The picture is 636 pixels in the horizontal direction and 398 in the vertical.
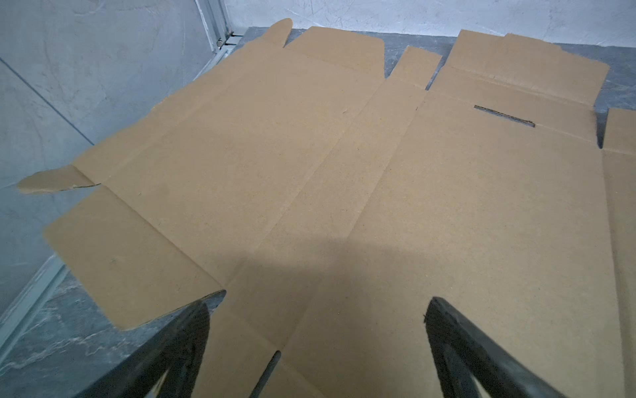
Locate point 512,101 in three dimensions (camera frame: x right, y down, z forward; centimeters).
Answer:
(21.2, -8.7, 24.2)

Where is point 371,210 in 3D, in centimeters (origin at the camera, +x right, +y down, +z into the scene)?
(4.3, 1.6, 17.7)

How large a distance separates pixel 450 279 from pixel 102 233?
0.254m

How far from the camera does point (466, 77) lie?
0.267 meters

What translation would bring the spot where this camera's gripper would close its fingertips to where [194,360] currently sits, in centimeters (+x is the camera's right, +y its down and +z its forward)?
(-4.9, 1.4, -0.5)

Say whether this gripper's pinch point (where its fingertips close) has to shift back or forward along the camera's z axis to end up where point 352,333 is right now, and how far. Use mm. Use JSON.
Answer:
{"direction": "forward", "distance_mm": 40}

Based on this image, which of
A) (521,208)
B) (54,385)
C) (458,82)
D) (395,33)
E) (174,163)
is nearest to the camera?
(54,385)

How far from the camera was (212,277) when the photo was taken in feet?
0.503

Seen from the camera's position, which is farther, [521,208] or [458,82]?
[458,82]

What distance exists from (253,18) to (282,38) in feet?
0.373

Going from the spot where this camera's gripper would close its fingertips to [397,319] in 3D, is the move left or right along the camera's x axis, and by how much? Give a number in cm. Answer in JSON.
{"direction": "right", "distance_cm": 5.0}

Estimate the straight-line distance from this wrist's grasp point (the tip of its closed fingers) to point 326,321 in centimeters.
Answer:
5.1

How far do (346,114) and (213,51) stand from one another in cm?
31.5

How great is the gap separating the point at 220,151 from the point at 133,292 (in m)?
0.124

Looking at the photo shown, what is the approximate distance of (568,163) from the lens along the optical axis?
0.195 m

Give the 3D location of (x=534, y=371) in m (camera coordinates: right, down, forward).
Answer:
(0.119, 0.094, 0.122)

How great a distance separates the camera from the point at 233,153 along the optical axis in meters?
0.215

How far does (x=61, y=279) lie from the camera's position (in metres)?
0.155

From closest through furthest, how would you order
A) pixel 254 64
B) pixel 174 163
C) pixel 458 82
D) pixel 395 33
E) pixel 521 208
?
pixel 521 208
pixel 174 163
pixel 458 82
pixel 254 64
pixel 395 33

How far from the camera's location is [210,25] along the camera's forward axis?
38.2 centimetres

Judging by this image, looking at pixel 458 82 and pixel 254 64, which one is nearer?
pixel 458 82

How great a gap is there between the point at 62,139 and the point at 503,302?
1.269 ft

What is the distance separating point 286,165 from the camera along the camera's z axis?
20.4 cm

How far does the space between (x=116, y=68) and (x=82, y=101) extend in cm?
5.5

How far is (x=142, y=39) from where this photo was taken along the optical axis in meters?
0.281

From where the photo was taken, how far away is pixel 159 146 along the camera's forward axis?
22.1 centimetres

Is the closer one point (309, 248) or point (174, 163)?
point (309, 248)
